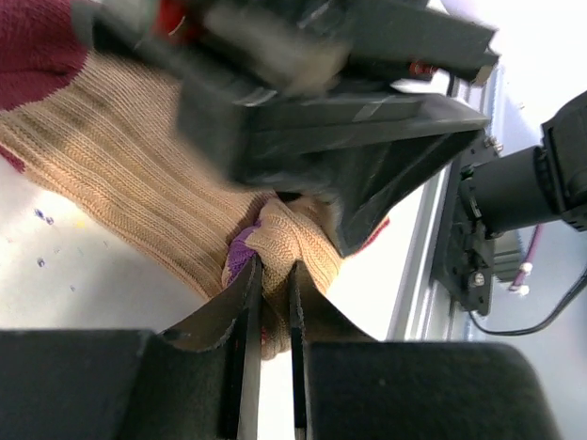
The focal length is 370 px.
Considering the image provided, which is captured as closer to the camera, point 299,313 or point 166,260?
point 299,313

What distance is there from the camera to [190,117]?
0.062 m

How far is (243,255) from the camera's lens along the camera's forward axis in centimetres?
14.6

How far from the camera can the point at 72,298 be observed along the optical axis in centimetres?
12.7

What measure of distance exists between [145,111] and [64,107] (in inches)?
1.12

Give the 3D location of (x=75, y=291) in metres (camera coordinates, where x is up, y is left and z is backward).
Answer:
(-0.025, 0.076, -0.128)

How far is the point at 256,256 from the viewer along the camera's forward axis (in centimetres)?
14.1

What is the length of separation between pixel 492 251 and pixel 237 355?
307mm

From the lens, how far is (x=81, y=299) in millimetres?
128

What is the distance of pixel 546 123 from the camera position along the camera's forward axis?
0.277 metres

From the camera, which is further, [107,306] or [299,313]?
[107,306]

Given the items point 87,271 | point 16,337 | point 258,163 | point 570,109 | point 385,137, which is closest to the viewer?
point 16,337

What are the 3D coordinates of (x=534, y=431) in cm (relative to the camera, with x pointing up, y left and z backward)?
(-1.6, -1.9, -2.8)

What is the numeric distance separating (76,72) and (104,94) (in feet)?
0.042

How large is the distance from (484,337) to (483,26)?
26.3cm

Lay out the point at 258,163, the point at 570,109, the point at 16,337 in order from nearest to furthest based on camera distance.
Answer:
the point at 16,337
the point at 258,163
the point at 570,109

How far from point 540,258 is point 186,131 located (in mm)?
477

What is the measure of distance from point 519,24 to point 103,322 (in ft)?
1.873

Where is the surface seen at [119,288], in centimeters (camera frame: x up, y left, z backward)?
(-2.6, 6.5, -13.7)

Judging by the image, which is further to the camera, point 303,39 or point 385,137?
point 385,137

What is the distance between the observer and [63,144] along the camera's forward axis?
0.133 metres

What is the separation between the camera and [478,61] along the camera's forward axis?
9.7cm

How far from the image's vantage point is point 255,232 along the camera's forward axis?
0.151m
